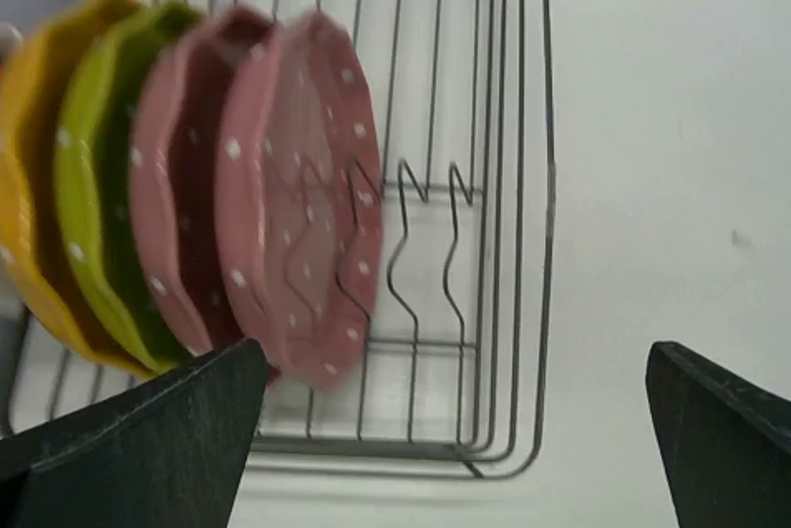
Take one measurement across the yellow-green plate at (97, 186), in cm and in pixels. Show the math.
Physical size ≈ 14.2 cm
Edge pixels: (119, 343), (128, 16)
Size in pixels = √((128 - 119)² + (343 - 16)²) = 327 px
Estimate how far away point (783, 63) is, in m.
0.541
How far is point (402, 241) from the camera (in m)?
0.446
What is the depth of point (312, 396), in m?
0.407
